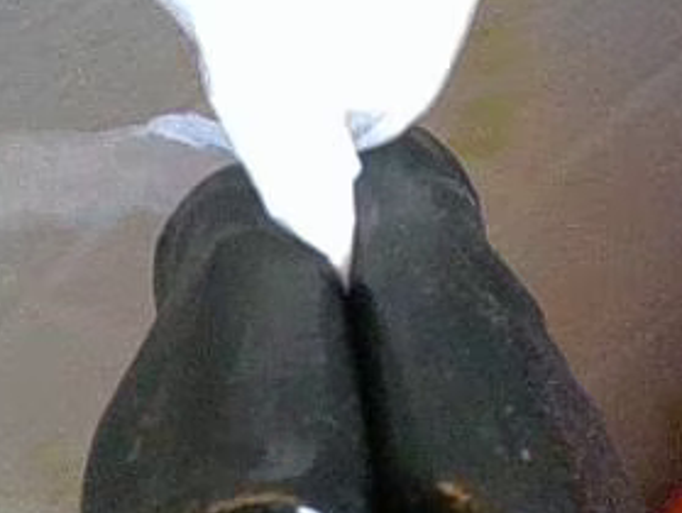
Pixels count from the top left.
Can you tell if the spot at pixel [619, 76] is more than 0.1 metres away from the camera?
Yes
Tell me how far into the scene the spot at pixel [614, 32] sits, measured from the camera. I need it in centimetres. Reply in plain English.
Relative to the camera, the spot at pixel [614, 32] sits at a depth of 23.5 centimetres.
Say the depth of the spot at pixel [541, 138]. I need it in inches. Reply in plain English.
The z-distance from the camera to the spot at pixel [541, 138] is 9.9 inches.
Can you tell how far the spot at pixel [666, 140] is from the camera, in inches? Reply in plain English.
The spot at pixel [666, 140] has a depth from the camera of 10.3 inches.
